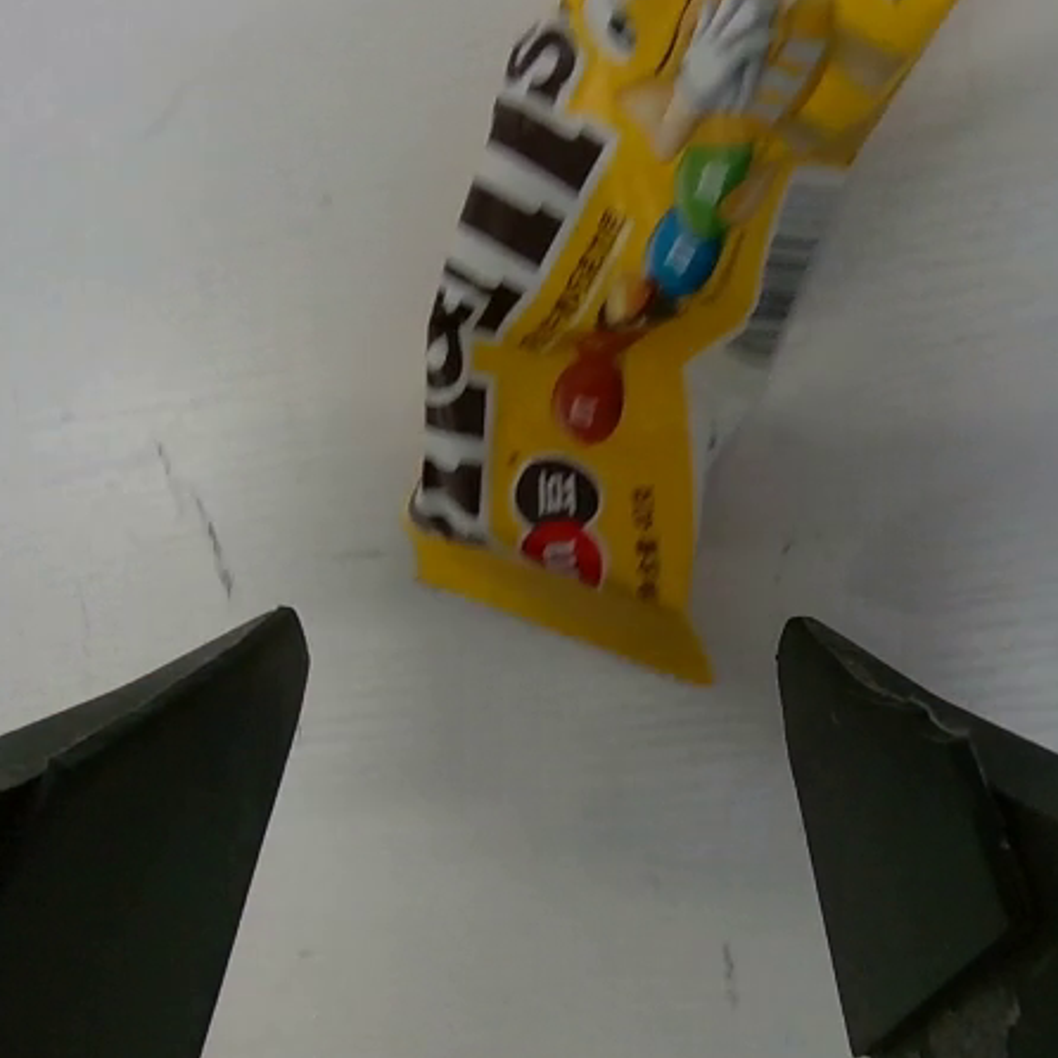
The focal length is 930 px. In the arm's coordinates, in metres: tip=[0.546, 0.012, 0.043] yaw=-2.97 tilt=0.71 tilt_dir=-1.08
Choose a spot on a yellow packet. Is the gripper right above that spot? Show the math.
Yellow packet: pixel (587, 425)
Where the gripper would land: (546, 633)
Error right in the picture ≈ 0.008 m
Error up in the picture ≈ 0.034 m
Picture right, in the arm's axes = (cos(yaw), sin(yaw)) = (cos(-2.97), sin(-2.97)) = (-0.985, -0.171)
Picture up, in the arm's axes = (-sin(yaw), cos(yaw)) = (0.171, -0.985)
Move = error right × picture right + error up × picture up = 0.008 × (-0.985, -0.171) + 0.034 × (0.171, -0.985) = (-0.002, -0.035) m
Goal = tip + move = (0.546, 0.012) + (-0.002, -0.035) = (0.544, -0.023) m
Distance to move = √((-0.002)² + (-0.035)²) = 0.035 m
Lined up (within 0.02 m)? 0.035 ≥ 0.02, so no
